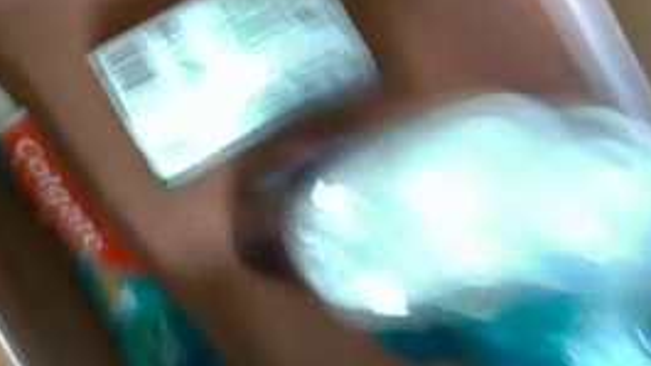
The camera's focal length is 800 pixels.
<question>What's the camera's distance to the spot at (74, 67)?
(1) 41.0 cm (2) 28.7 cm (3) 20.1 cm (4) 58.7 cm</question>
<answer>(2) 28.7 cm</answer>
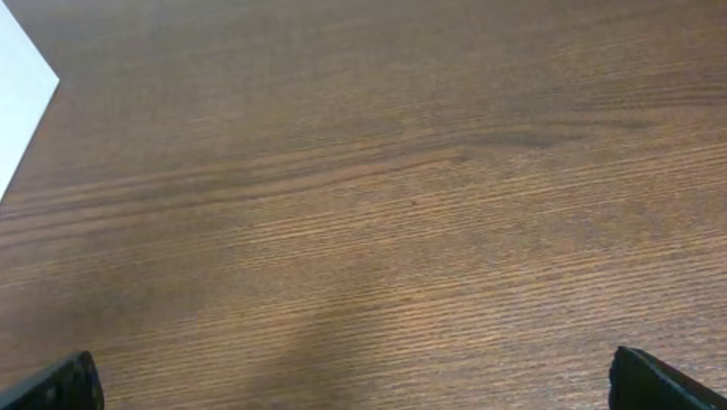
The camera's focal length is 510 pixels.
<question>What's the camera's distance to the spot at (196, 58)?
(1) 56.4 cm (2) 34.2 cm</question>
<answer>(2) 34.2 cm</answer>
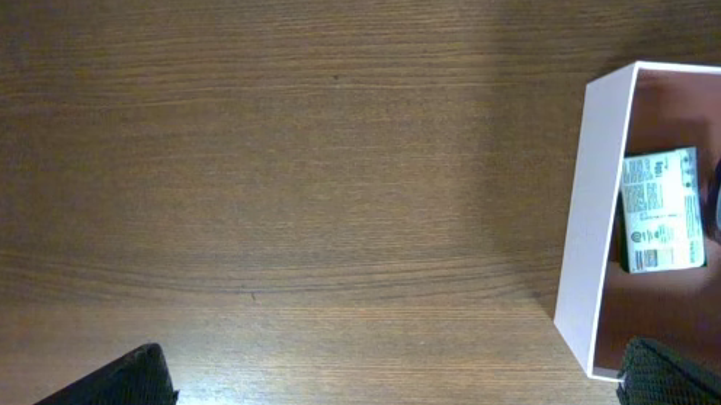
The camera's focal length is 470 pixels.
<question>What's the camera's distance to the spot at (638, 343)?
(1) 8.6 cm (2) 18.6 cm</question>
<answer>(1) 8.6 cm</answer>
